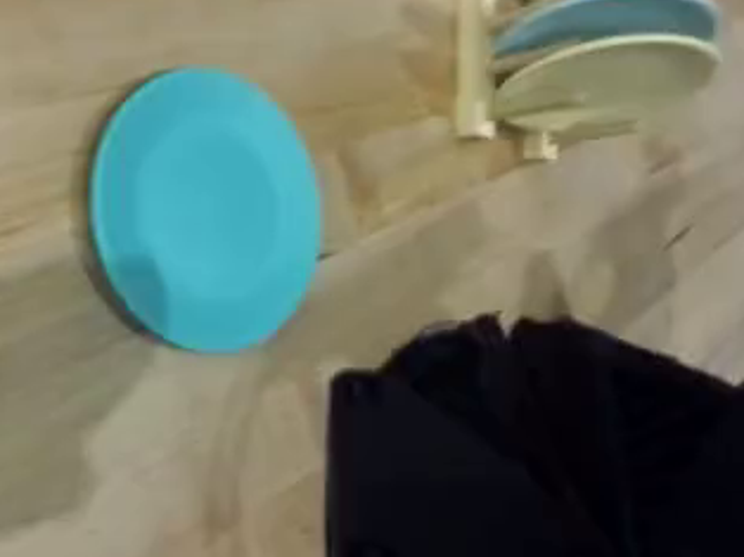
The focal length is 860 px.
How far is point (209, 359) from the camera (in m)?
0.353
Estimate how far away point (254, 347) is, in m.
0.371
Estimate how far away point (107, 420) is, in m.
0.320
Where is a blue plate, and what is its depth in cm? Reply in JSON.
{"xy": [202, 183], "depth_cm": 34.9}
